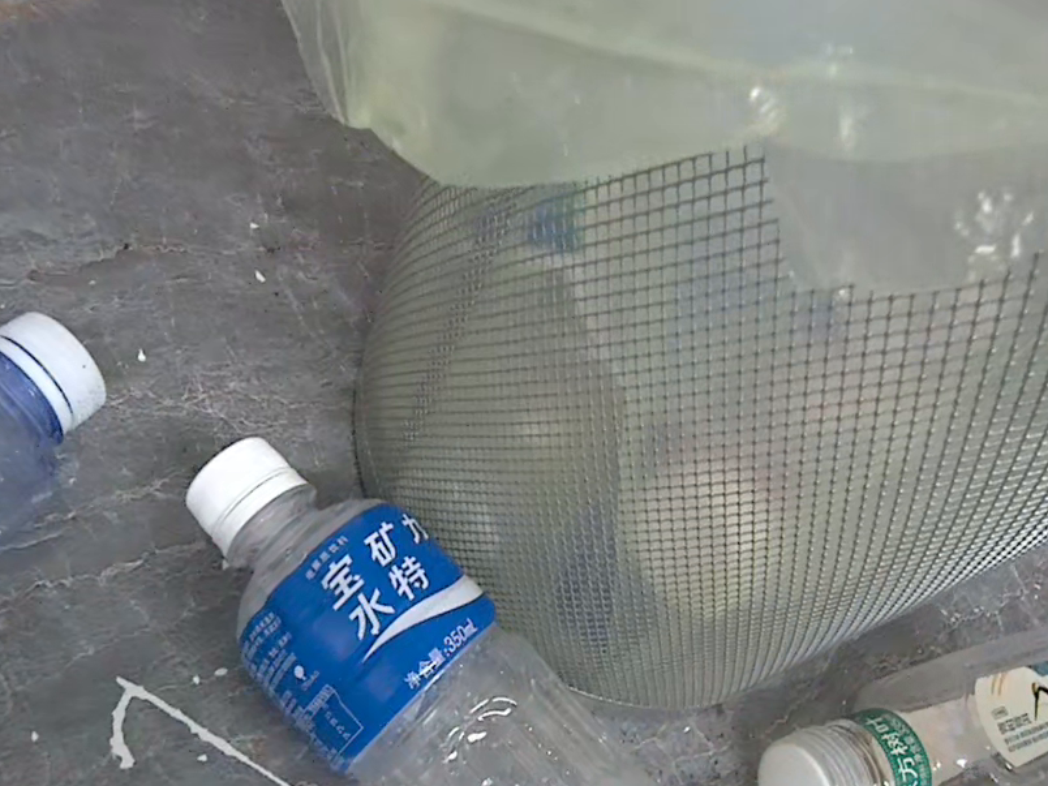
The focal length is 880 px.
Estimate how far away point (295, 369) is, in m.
0.333
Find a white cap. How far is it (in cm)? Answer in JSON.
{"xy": [34, 339], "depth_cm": 25.0}
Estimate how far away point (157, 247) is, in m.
0.331
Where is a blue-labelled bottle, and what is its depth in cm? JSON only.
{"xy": [425, 698], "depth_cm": 23.5}
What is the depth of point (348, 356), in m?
0.347
